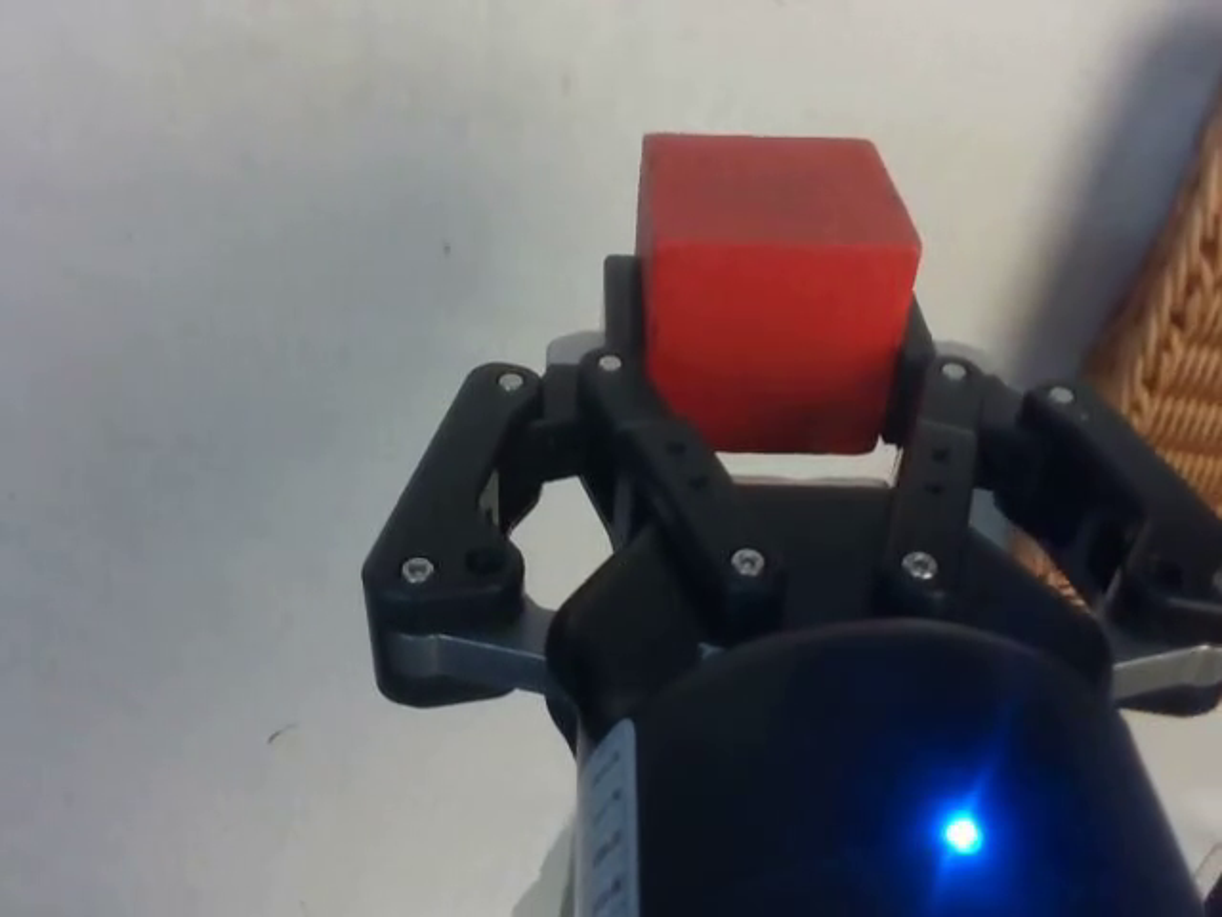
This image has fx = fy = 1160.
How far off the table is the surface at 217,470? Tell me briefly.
It's 0.0 inches up.
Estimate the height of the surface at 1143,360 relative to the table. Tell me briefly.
Its height is 2.3 inches.
